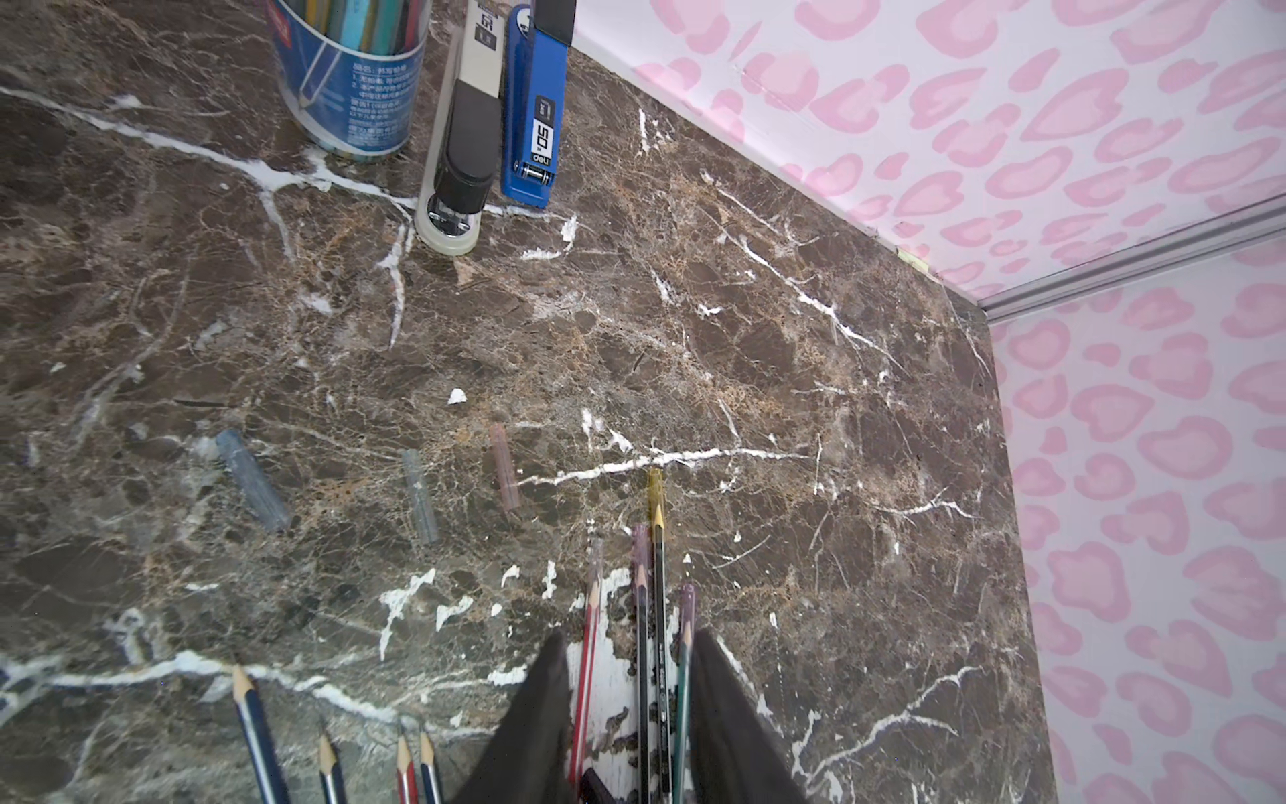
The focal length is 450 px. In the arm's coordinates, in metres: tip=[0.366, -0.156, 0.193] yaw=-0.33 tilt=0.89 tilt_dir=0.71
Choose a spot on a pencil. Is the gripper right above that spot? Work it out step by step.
Pencil: pixel (252, 718)
Going straight down, the gripper lands at: (448, 581)
Gap right in the picture ≈ -0.076 m
Gap up in the picture ≈ -0.047 m
Picture right, in the arm's axes = (cos(yaw), sin(yaw)) = (cos(-0.33), sin(-0.33)) = (0.946, -0.324)
Picture up, in the arm's axes = (-sin(yaw), cos(yaw)) = (0.324, 0.946)
Move = gap right · picture right + gap up · picture up = -0.076 · (0.946, -0.324) + (-0.047) · (0.324, 0.946) = (-0.087, -0.020) m
Goal = tip + move = (0.366, -0.156) + (-0.087, -0.020) = (0.279, -0.176) m
Length of the move = √((-0.087)² + (-0.020)²) = 0.089 m
Lined up (within 0.02 m)? 0.089 ≥ 0.02, so no
